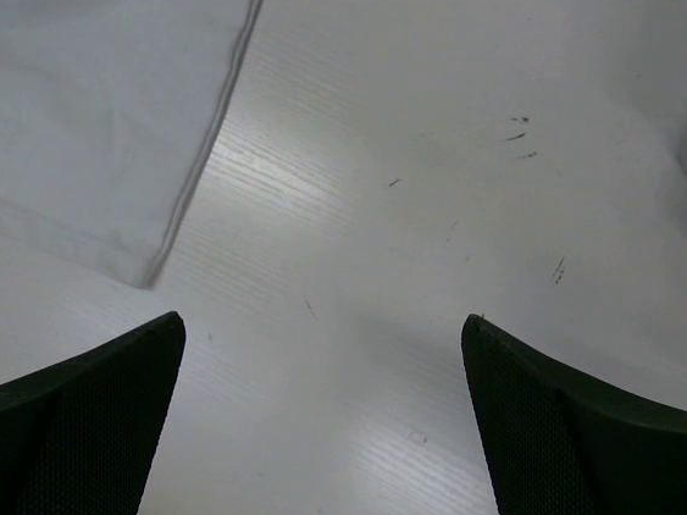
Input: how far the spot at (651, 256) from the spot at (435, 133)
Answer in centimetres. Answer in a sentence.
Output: The segment joining the spot at (651, 256) and the spot at (435, 133) has a length of 15.3 centimetres.
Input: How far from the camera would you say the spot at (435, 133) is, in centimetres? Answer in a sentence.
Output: Along the camera's viewing axis, the spot at (435, 133) is 30.3 centimetres out.
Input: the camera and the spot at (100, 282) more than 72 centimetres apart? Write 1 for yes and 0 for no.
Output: 0
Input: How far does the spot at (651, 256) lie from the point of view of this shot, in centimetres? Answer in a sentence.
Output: The distance from the camera to the spot at (651, 256) is 29.3 centimetres.
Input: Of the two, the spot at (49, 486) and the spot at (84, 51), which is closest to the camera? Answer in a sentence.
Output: Of the spot at (49, 486) and the spot at (84, 51), the shallower in depth is the spot at (49, 486).
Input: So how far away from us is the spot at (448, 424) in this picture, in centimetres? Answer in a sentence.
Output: The distance between the lens and the spot at (448, 424) is 31.2 centimetres.
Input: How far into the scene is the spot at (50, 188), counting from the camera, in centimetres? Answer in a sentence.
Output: The camera sees the spot at (50, 188) at a depth of 33.1 centimetres.
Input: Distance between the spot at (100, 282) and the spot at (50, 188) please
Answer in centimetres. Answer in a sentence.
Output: The actual distance between the spot at (100, 282) and the spot at (50, 188) is close to 7.5 centimetres.
